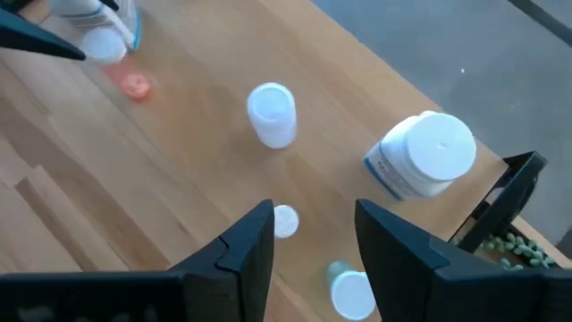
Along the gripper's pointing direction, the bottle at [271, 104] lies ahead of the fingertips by 9.4 centimeters.
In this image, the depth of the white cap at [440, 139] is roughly 16.0 centimeters.
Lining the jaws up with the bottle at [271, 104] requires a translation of 2.4 centimeters to the left and 2.5 centimeters up.
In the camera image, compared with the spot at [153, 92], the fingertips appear lower.
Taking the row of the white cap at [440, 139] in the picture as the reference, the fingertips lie below it.
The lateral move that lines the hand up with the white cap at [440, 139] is 7.1 centimeters to the right.
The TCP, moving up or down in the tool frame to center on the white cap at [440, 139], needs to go 1.1 centimeters up.
